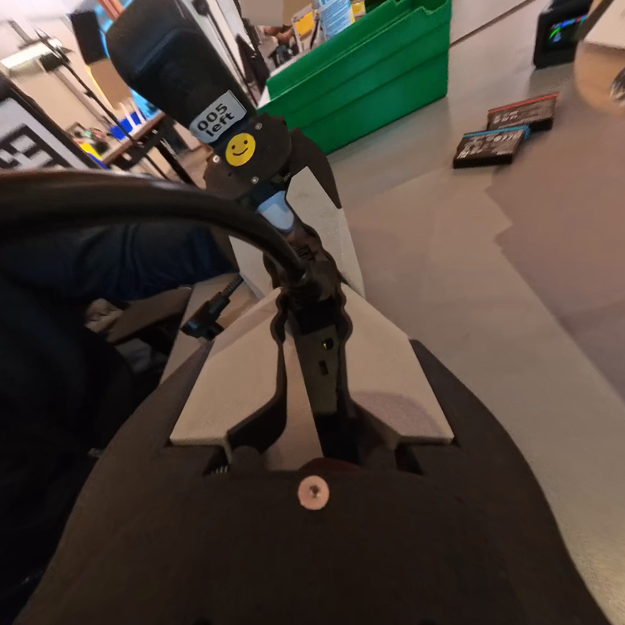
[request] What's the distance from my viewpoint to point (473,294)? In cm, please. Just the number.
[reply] 18.2
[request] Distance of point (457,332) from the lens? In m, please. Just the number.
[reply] 0.172
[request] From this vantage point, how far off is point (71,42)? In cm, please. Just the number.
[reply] 360.4
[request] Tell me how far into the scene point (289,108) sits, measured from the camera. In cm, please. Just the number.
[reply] 37.4
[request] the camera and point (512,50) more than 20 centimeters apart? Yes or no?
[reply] yes
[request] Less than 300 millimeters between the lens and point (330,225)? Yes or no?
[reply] yes
